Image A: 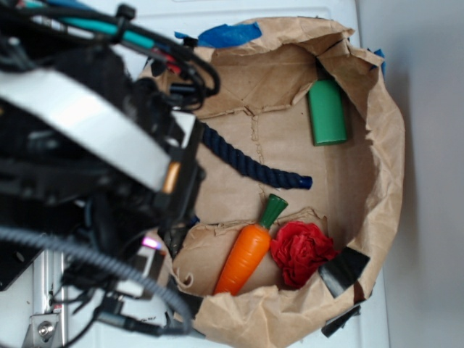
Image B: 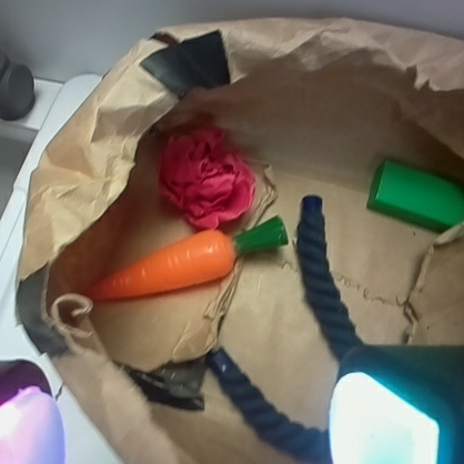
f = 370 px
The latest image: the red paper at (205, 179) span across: 53 mm
